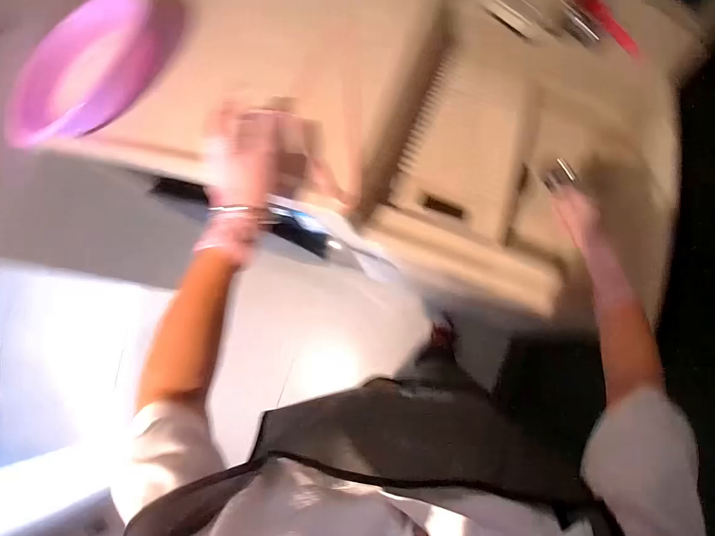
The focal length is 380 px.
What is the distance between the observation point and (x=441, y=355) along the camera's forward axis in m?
1.301

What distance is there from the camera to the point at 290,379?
4.559ft

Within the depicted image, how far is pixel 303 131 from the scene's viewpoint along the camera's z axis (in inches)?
18.87

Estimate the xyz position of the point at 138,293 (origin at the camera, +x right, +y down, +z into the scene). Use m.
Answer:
(-0.704, 0.068, 1.084)

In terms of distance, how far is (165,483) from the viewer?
20.4 centimetres

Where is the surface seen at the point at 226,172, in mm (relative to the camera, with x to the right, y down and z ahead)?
(-140, -106, 389)

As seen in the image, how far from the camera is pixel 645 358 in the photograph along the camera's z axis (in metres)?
0.333

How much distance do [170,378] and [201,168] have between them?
247 mm

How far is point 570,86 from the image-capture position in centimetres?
76.6

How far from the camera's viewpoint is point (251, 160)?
15.34 inches

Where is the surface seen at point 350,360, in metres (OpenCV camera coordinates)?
(-0.025, 0.341, 1.390)

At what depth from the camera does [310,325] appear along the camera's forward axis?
1.402 m

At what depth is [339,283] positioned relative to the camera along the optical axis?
4.667ft
